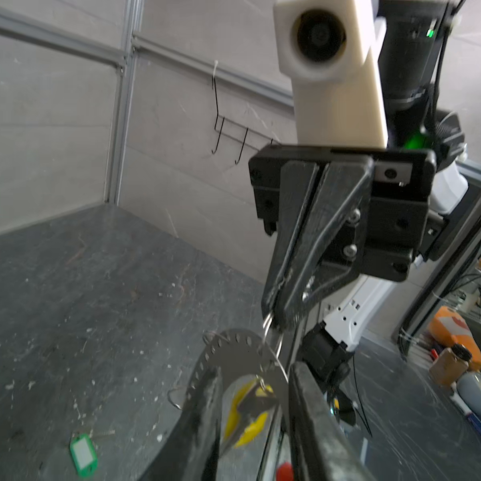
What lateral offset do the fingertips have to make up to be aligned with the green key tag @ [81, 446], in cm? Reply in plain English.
With respect to the gripper tips, the lateral displacement of the green key tag @ [81, 446] is 22.8cm to the left.
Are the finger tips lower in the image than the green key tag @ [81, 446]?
No.
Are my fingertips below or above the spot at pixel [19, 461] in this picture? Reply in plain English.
In the picture, the fingertips are above the spot at pixel [19, 461].
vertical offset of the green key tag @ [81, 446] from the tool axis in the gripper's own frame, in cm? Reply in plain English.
In the gripper's frame, the vertical correction needed to align with the green key tag @ [81, 446] is 31.2cm down.
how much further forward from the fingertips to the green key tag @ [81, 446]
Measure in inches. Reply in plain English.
Ignoring sideways offset, the green key tag @ [81, 446] is ahead of the fingertips along the gripper's pointing direction by 5.4in.
